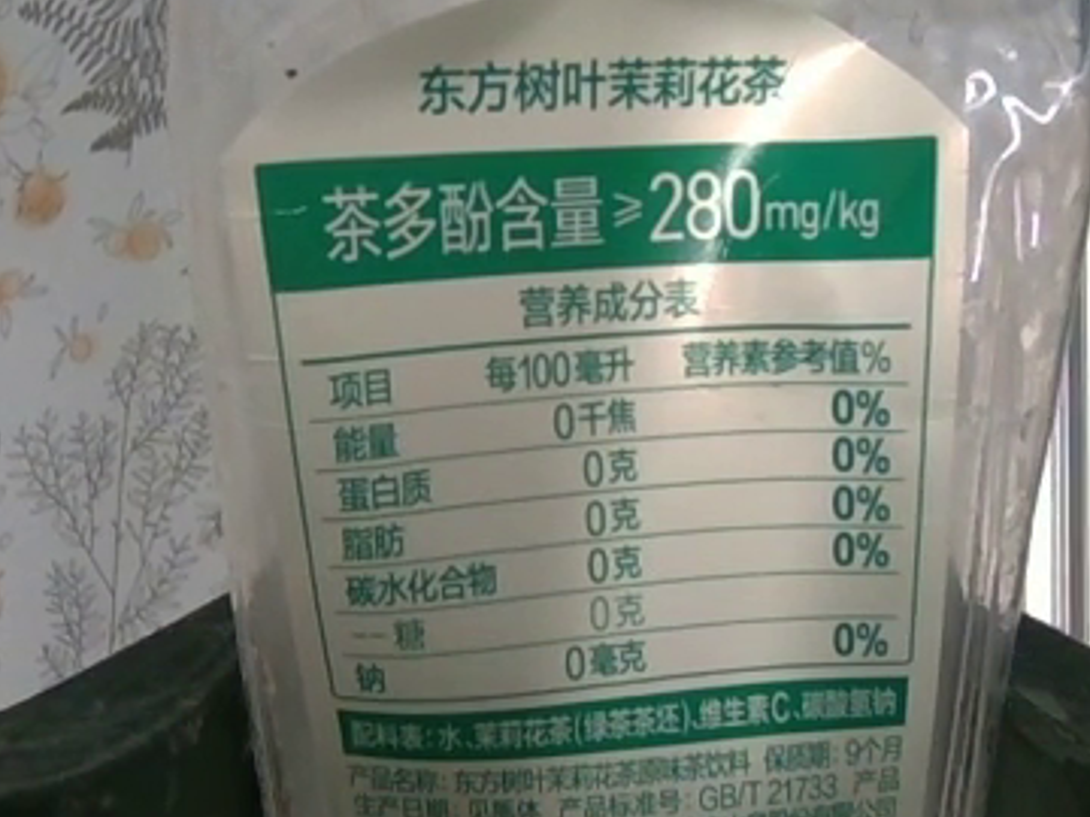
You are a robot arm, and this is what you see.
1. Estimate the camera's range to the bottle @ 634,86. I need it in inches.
Around 2.6 in.
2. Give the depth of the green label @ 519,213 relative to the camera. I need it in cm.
Its depth is about 6.8 cm.
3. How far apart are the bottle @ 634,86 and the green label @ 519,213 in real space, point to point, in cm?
Close to 1.0 cm.
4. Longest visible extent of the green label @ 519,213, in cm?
I'd guess 4.0 cm.
